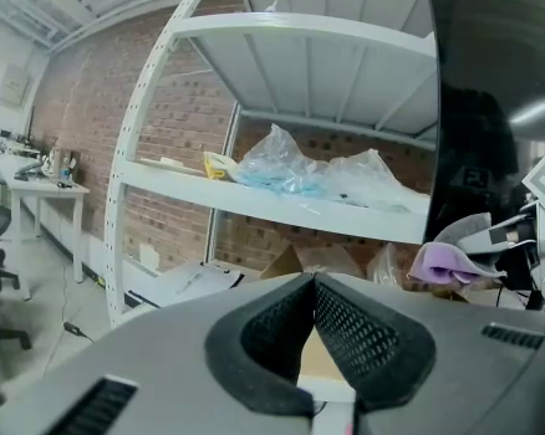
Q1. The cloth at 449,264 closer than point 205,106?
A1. yes

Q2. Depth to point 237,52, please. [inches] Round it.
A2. 19 inches

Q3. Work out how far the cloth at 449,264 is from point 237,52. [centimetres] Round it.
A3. 75 centimetres

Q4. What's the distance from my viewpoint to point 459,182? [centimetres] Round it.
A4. 20 centimetres

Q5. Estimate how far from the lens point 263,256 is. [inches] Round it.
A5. 43 inches

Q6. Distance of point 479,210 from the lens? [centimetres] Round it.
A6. 19 centimetres

